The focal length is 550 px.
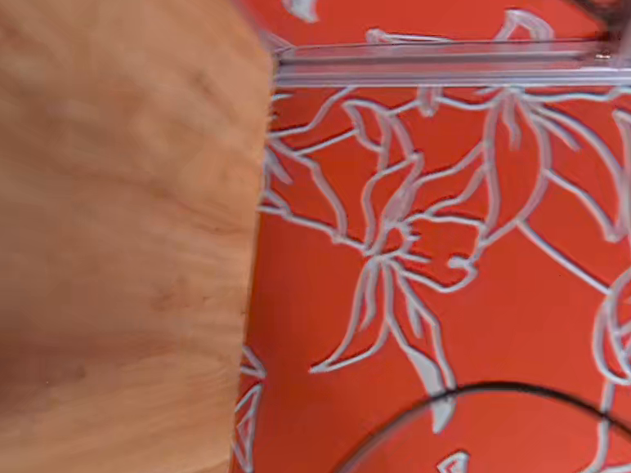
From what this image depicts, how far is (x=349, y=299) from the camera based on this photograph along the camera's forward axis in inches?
27.29

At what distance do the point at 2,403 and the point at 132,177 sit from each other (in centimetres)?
18.7

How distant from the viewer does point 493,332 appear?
0.64m

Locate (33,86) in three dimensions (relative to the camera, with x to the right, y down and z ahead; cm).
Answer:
(-17.3, -8.4, 35.0)

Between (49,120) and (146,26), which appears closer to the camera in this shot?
(49,120)

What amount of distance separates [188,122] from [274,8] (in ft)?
0.67

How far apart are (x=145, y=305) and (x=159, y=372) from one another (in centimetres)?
6.5

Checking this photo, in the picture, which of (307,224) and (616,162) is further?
(307,224)

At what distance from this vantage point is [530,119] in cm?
66.8

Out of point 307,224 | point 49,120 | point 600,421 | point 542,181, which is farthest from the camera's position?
point 307,224

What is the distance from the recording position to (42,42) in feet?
1.17

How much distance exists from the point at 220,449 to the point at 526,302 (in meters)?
0.38

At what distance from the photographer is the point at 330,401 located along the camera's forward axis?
2.220ft

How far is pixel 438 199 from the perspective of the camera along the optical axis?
0.68 m

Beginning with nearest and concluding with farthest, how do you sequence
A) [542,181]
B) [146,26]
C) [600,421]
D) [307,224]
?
[146,26] < [600,421] < [542,181] < [307,224]

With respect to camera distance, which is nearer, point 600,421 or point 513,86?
point 600,421

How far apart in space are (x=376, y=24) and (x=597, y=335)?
41.2cm

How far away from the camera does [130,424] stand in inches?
17.45

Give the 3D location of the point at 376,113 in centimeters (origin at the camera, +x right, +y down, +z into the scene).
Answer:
(7.8, -14.2, 72.7)

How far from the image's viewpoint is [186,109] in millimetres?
513

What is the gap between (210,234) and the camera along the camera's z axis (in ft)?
1.83

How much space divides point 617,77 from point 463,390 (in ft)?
1.21

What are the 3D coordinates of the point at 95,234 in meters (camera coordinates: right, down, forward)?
(-0.160, 0.001, 0.402)
